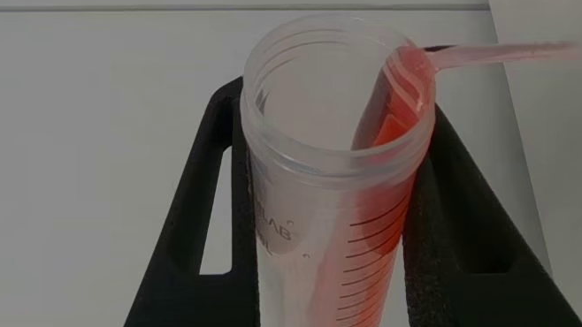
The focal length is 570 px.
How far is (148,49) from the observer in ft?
1.266

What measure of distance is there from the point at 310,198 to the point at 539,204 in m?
0.316

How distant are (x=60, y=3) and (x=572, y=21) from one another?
33.4 cm

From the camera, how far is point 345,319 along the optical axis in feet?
0.420

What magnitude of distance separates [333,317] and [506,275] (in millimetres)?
55

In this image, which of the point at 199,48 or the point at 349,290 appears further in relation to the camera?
the point at 199,48

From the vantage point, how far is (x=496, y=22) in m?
0.392

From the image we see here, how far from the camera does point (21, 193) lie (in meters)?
0.352

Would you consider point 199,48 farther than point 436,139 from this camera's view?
Yes

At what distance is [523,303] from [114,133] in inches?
12.91

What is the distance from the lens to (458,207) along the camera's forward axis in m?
0.094

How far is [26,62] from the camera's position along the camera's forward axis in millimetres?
378

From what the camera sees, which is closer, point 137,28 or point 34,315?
point 34,315

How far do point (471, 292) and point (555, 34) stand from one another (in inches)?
12.43

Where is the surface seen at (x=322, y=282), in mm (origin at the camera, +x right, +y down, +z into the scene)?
(6, 24, 117)

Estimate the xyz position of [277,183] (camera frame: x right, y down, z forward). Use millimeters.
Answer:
(-2, 3, 102)

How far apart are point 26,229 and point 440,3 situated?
32.1 centimetres

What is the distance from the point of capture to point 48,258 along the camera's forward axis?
34.0 cm

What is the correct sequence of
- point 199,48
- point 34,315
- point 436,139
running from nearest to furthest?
point 436,139, point 34,315, point 199,48

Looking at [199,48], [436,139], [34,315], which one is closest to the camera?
[436,139]

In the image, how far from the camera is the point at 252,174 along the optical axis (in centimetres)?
10.8

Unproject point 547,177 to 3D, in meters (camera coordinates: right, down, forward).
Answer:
(0.162, 0.008, 0.367)

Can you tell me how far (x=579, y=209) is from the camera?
34.5 centimetres
